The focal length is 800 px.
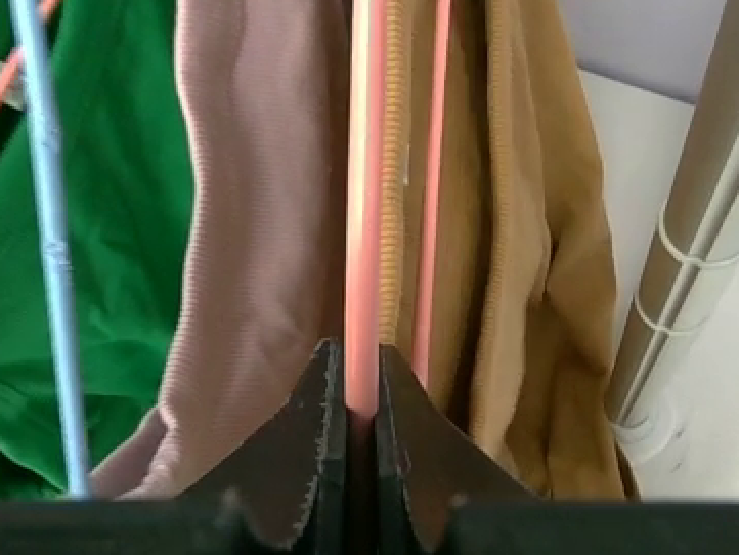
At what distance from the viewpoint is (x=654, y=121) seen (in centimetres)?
52.3

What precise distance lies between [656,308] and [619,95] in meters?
0.343

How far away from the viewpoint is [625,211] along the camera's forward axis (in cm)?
51.0

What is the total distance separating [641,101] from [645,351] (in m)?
0.313

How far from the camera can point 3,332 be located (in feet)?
0.934

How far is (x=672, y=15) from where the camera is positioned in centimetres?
45.7

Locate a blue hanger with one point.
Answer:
(35,162)

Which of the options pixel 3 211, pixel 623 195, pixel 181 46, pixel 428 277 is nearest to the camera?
pixel 428 277

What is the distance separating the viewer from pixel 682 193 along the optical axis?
16.7 centimetres

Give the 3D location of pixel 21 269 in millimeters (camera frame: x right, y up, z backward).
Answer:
(-121, 3, -278)

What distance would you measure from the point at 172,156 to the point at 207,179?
0.406 feet

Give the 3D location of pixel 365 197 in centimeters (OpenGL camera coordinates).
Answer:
(-0.1, 1.2, -11.5)

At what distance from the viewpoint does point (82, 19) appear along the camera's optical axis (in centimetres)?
25.7

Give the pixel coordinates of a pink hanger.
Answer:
(367,60)

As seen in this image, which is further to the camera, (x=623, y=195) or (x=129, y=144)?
(x=623, y=195)

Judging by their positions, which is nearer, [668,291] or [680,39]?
[668,291]

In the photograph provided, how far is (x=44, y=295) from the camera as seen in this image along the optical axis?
0.295 m

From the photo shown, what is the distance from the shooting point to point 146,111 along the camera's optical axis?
0.303 m

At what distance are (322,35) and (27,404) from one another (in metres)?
0.194
